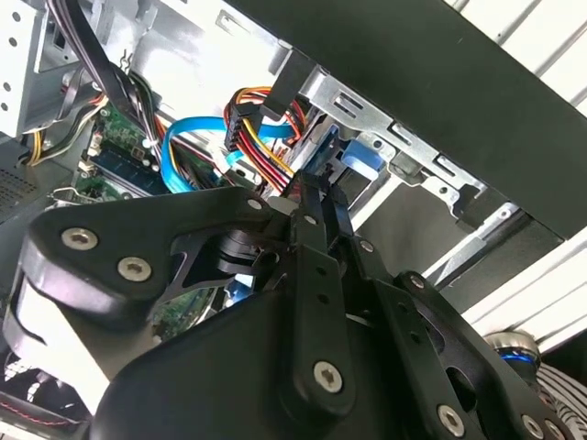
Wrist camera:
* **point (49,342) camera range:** 71 mm
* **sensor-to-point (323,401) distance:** 60 mm
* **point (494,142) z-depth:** 127 mm
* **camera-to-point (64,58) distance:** 226 mm
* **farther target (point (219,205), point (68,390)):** Point (68,390)
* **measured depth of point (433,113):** 124 mm
